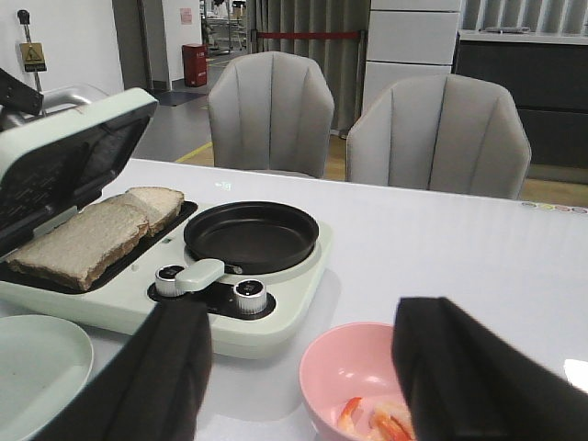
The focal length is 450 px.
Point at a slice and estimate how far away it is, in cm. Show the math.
Location: (70, 256)
Edge pixels: (39, 277), (143, 213)
Span in the image = √((143 − 39)² + (277 − 213)²) = 122 px
Real span ≈ 13.1 cm
Depth = focal length × real span / span in the image = 450 × 13.1 / 122 = 48.3 cm
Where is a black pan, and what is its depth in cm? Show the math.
Location: (260, 238)
Edge pixels: (185, 237), (317, 237)
Span in the image = 317 − 185 = 132 px
Real span ≈ 15.7 cm
Depth = focal length × real span / span in the image = 450 × 15.7 / 132 = 53.5 cm
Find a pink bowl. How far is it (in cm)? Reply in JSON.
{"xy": [345, 365], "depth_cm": 41.1}
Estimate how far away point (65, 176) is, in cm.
48.9
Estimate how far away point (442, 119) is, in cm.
129.1
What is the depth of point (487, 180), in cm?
120.8
